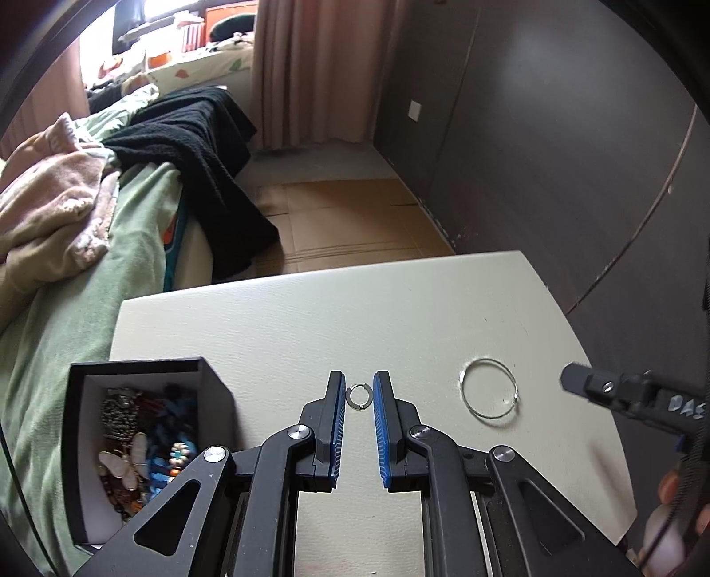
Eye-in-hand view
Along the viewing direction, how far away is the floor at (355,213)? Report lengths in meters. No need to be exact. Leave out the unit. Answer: 1.00
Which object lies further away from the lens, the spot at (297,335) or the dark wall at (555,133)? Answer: dark wall at (555,133)
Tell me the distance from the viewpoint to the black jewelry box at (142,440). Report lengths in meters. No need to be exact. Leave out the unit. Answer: 0.11
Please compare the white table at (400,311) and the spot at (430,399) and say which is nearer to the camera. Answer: spot at (430,399)
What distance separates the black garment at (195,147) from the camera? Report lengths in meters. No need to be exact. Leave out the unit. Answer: 0.42
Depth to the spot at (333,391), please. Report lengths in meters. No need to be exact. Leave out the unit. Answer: 0.10
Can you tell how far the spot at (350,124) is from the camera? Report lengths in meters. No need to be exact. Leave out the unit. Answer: 1.23
